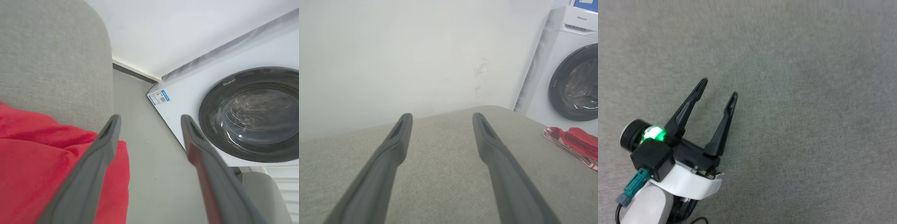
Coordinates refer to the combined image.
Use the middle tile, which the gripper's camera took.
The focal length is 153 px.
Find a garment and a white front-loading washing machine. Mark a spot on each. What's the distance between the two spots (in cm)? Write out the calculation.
Garment: at (589, 149), depth ≈ 34.0 cm
White front-loading washing machine: at (586, 71), depth ≈ 89.1 cm
Offset across the image ≈ 59.3 cm
Depth offset = 89.1 - 34.0 = 55.1 cm
Distance = √(offset across the image² + depth offset²) = √(59.3² + 55.1²) = 80.9 cm
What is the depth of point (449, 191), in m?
0.214
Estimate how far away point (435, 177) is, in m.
0.233
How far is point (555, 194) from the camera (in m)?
0.242
